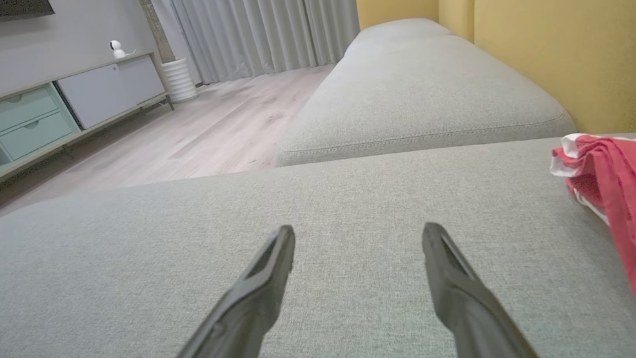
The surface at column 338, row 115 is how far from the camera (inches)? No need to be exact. Depth: 25 in.
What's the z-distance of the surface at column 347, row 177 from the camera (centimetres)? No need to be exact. I'd say 35 cm.
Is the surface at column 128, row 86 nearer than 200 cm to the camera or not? No
